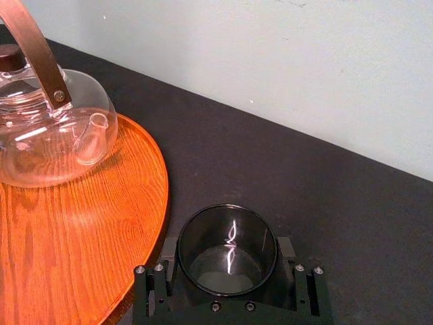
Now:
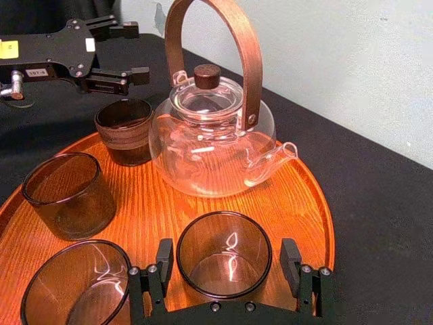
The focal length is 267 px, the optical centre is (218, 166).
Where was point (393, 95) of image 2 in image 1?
[226, 57]
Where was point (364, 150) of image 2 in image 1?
[214, 113]
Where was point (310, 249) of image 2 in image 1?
[150, 212]
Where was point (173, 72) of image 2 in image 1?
out of view
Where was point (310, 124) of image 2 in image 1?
[168, 96]
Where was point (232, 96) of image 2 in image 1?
hidden
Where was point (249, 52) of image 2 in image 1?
[17, 23]
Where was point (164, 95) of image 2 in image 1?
hidden
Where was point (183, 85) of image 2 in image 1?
out of view
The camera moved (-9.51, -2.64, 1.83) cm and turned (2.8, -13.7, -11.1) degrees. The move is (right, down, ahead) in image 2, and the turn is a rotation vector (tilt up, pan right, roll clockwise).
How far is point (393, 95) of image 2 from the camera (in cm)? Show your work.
Same point in image 1: (226, 57)
Lens distortion: small
Corrected for the turn = (226, 57) rotated by (-2.8, 13.7, 11.1) degrees = (311, 77)
Disparity in x = 311 - 393 = -82 px
Pixels from centre = 311 - 218 = 93 px
Depth = (focal length * move right - pixels from centre * move ahead) / disparity = (267 * (-9.51) - 93 * 1.83) / (-82) = (-2539.17 - 170.19) / (-82) = -2709.36 / (-82) = 33.0 cm
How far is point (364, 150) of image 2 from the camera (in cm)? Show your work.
Same point in image 1: (214, 113)
Lens distortion: small
Corrected for the turn = (214, 113) rotated by (-2.8, 13.7, 11.1) degrees = (288, 132)
Disparity in x = 288 - 364 = -76 px
Pixels from centre = 288 - 218 = 70 px
Depth = (focal length * move right - pixels from centre * move ahead) / disparity = (267 * (-9.51) - 70 * 1.83) / (-76) = (-2539.17 - 128.1) / (-76) = -2667.27 / (-76) = 35.1 cm
